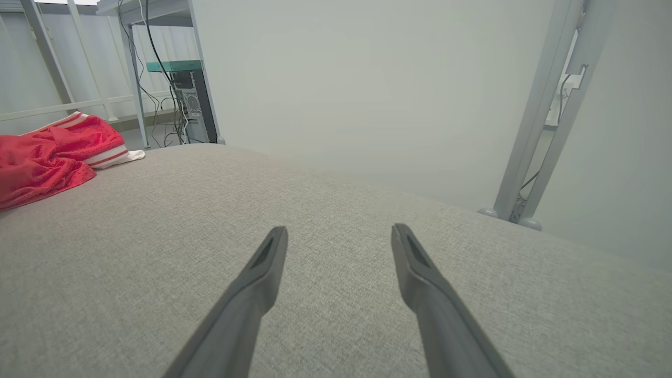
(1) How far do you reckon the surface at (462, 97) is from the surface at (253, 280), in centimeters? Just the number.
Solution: 51.5
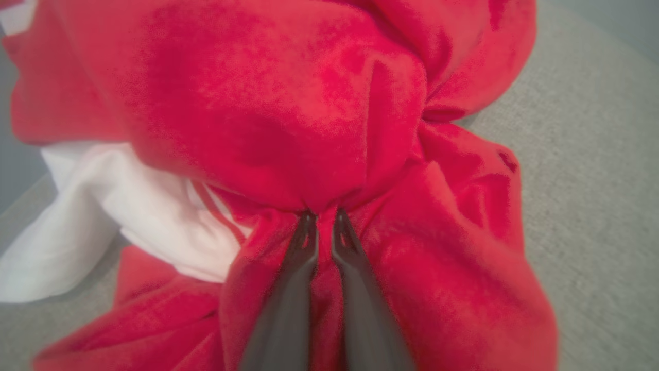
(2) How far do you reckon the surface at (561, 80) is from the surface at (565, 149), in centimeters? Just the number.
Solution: 6.2
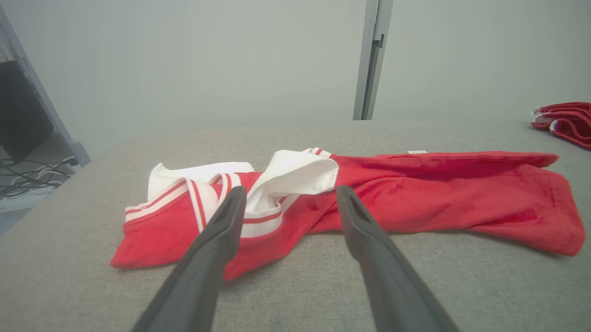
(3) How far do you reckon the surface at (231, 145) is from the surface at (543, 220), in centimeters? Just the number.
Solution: 38.6
